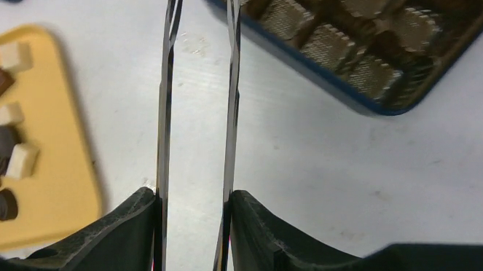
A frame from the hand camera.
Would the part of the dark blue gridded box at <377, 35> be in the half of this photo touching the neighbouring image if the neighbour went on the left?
no
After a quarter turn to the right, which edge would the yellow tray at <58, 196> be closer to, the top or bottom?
top
